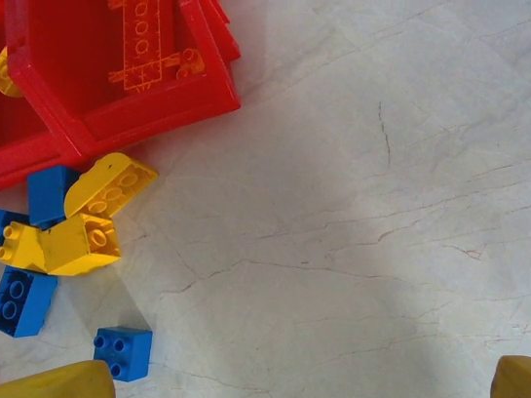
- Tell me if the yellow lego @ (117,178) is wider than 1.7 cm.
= Yes.
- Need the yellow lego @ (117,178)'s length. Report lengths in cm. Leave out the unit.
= 5.6
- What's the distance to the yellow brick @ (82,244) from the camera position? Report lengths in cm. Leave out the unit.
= 26.3
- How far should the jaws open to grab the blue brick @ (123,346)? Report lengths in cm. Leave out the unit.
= 3.6
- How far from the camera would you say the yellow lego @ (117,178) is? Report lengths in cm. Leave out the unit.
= 26.5
